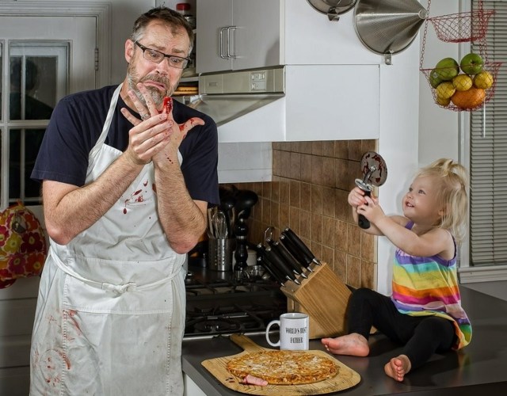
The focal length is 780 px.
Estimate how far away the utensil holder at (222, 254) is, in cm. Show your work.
Opposite edges: (220, 238), (220, 271)
Actual size: about 13.3 cm
Apparent size = 271 - 238 = 33 px
Distance from the camera = focal length * actual size / apparent size = 780 * 13.3 / 33 = 314.4 cm
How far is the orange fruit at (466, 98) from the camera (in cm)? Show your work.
Opposite edges: (451, 102), (486, 93)
Actual size: about 9.7 cm
Apparent size = sqrt((486 - 451)^2 + (102 - 93)^2) = 36 px
Distance from the camera = focal length * actual size / apparent size = 780 * 9.7 / 36 = 210.2 cm
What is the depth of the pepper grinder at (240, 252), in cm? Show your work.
Opposite edges: (242, 216), (240, 280)
Actual size: about 25.7 cm
Apparent size = sqrt((242 - 240)^2 + (280 - 216)^2) = 64 px
Distance from the camera = focal length * actual size / apparent size = 780 * 25.7 / 64 = 313.2 cm
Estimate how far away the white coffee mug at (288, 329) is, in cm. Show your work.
Opposite edges: (265, 331), (309, 331)
Actual size: about 12.1 cm
Apparent size = 309 - 265 = 44 px
Distance from the camera = focal length * actual size / apparent size = 780 * 12.1 / 44 = 214.5 cm
